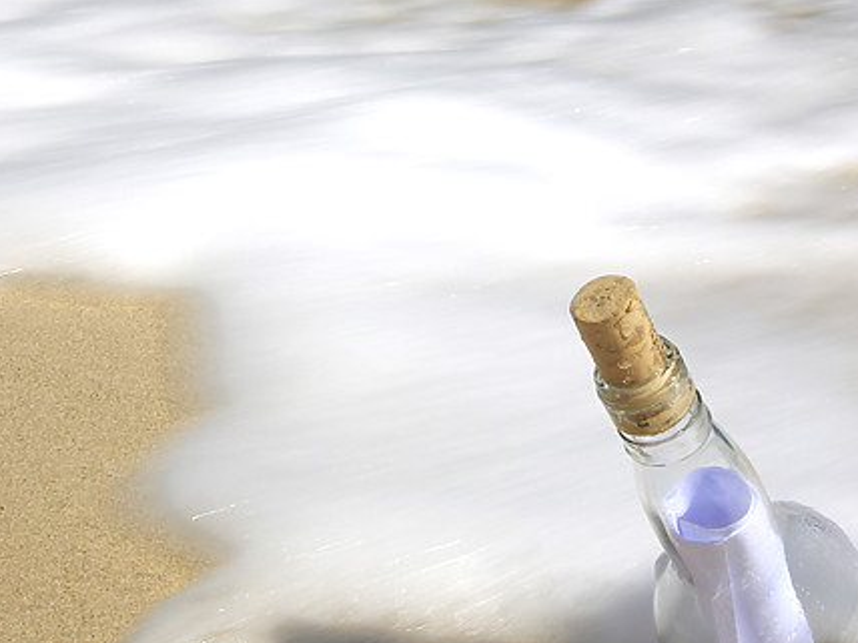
From where the picture was taken, the cork stopper is about 59.1 cm away.
In camera coordinates, the rolled paper note has a depth of 64.9 cm.
The glass bottle sits 64.1 cm from the camera.
The depth of the spot at (x=225, y=577) is 85.3 cm.
The spot at (x=91, y=489) appears at a camera distance of 91.2 cm.
